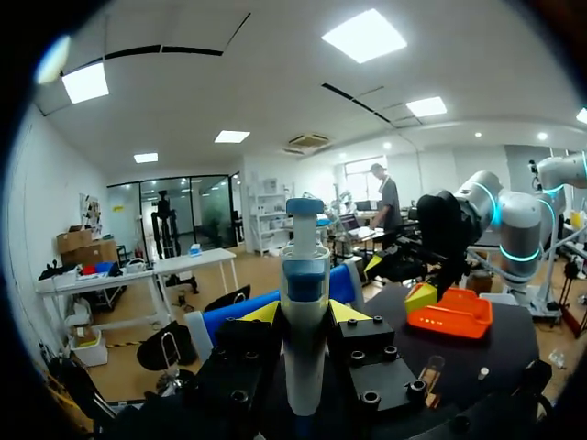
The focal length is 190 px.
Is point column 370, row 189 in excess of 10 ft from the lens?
Yes

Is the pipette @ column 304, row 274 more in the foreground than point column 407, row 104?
Yes

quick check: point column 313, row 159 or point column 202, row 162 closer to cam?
point column 202, row 162

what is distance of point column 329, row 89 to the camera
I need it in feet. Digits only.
6.5

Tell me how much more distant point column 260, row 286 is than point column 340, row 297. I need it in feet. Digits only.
7.9

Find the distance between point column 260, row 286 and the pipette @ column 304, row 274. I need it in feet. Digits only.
9.3

